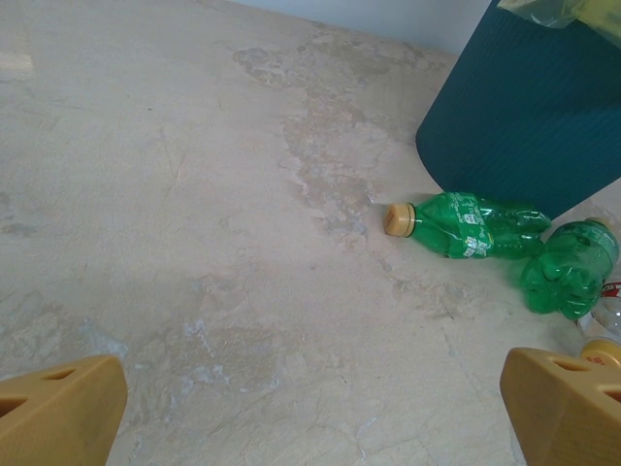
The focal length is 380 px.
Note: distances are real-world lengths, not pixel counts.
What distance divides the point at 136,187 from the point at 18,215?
0.079 m

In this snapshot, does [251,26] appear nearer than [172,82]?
No

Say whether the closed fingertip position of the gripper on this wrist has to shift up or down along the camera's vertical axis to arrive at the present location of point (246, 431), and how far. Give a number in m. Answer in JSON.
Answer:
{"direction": "down", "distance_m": 0.085}

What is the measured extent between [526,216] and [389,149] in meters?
0.163

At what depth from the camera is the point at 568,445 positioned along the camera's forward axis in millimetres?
68

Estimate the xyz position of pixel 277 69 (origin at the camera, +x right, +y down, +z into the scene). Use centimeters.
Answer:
(-3.6, -20.1, 47.0)

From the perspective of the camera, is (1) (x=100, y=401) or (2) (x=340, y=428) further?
(2) (x=340, y=428)

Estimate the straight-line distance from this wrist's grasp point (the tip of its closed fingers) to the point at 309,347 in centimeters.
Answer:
18.1

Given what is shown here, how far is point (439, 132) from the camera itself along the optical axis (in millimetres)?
425

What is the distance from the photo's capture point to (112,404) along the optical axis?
91 mm

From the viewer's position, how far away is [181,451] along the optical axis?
0.208m

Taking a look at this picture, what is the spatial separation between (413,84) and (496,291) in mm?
346

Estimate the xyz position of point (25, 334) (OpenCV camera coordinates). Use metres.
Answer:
(-0.162, 0.060, 0.216)

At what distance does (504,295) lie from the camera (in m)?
0.362

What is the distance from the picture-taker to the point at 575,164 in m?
0.346

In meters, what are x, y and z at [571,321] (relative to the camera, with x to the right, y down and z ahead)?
(0.262, 0.090, 0.370)

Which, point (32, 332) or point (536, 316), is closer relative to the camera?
point (32, 332)

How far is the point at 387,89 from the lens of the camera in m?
0.531

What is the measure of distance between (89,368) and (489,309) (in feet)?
1.122

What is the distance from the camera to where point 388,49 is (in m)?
0.614

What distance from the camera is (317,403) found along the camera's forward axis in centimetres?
24.7

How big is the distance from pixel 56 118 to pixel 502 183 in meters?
0.419

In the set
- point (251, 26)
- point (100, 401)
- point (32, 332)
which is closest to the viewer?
point (100, 401)

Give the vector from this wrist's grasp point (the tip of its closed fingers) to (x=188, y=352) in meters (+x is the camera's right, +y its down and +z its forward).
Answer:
(-0.076, 0.043, 0.146)

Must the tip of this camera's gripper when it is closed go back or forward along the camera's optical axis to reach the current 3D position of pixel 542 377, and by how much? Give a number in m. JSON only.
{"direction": "back", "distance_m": 0.020}

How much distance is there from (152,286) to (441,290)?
0.793ft

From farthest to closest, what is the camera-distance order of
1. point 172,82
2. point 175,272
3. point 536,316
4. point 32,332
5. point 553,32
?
point 172,82, point 536,316, point 553,32, point 175,272, point 32,332
